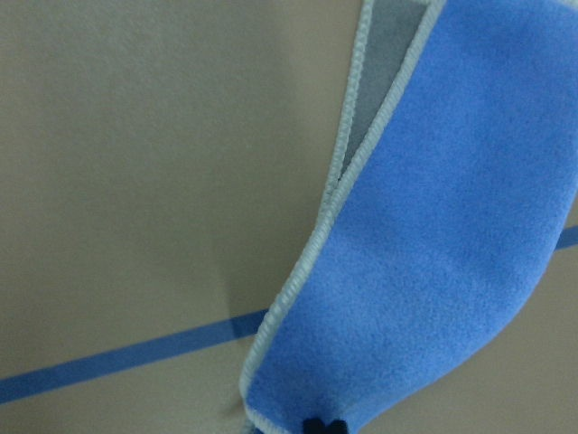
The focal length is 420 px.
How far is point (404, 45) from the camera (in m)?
0.20
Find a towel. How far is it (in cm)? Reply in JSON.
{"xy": [424, 261], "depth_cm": 18.6}
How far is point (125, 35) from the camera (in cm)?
17.6
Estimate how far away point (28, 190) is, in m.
0.17
